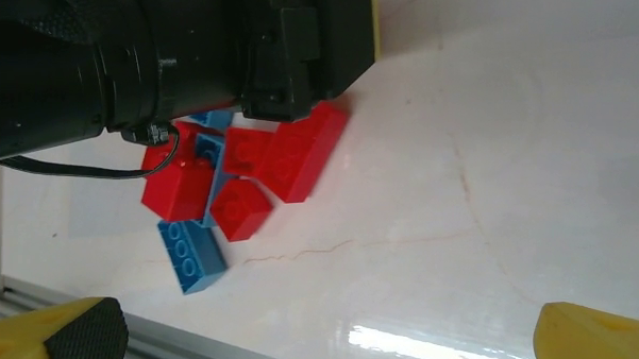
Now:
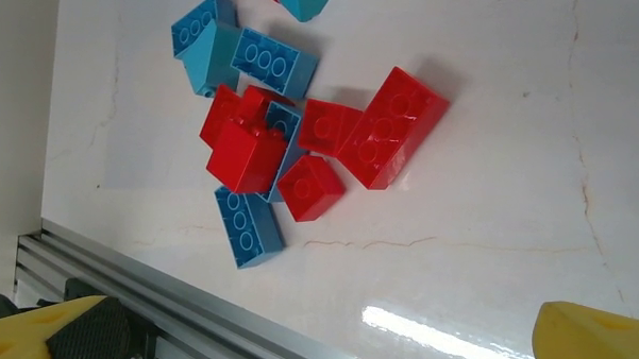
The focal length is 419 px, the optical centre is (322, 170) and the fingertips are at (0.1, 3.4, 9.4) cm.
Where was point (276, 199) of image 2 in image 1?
[211, 223]
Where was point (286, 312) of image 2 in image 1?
[232, 330]
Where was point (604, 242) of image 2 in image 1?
[484, 224]
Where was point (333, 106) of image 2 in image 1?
[249, 132]
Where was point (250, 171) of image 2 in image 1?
[181, 200]
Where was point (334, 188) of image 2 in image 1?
[260, 207]
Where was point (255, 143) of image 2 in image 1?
[181, 173]
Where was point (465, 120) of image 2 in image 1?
[364, 129]
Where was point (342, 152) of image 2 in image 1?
[261, 172]
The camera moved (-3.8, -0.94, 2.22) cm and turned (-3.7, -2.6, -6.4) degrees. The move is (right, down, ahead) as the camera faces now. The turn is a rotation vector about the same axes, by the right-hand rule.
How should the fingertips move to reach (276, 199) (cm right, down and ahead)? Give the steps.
Same point in image 1: (211, 223)
Lens distortion: small
Corrected for the turn = (211, 223) rotated by (3.7, 2.6, 6.4) degrees = (228, 184)
Disparity in x = 228 − 276 = -48 px
Pixels from centre = 228 − 322 = -94 px
Depth = (focal length × move right − pixels from centre × move ahead) ÷ disparity = (419 × (-3.8) − (-94) × 2.22) ÷ (-48) = (-1592.2 − (-208.68)) ÷ (-48) = -1383.52 ÷ (-48) = 28.8 cm
Right of the camera = (x − centre x) × depth ÷ focal length = (276 − 322) × 28.8 ÷ 419 = -3.2 cm
Down from the camera = (y − centre y) × depth ÷ focal length = (199 − 170) × 28.8 ÷ 419 = 2.0 cm
Offset = (right, down, depth) − fingertips = (-3.2, 2.0, 28.8) − (0.1, 3.4, 9.4) = (-3.3, -1.4, 19.4) cm
Would the fingertips close on that exact spot? no
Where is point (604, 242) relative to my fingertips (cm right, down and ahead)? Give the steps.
Same point in image 1: (484, 224)
Lens distortion: small
Corrected for the turn = (484, 224) rotated by (3.7, 2.6, 6.4) degrees = (499, 216)
Disparity in x = 499 − 604 = -105 px
Pixels from centre = 499 − 322 = 177 px
Depth = (focal length × move right − pixels from centre × move ahead) ÷ disparity = (419 × (-3.8) − 177 × 2.22) ÷ (-105) = (-1592.2 − 392.94) ÷ (-105) = -1985.14 ÷ (-105) = 18.9 cm
Right of the camera ≈ 12.9 cm
Down from the camera ≈ 3.3 cm
Offset = (right, down, depth) − fingertips = (12.9, 3.3, 18.9) − (0.1, 3.4, 9.4) = (12.8, -0.1, 9.5) cm
Would the fingertips close on that exact spot? no
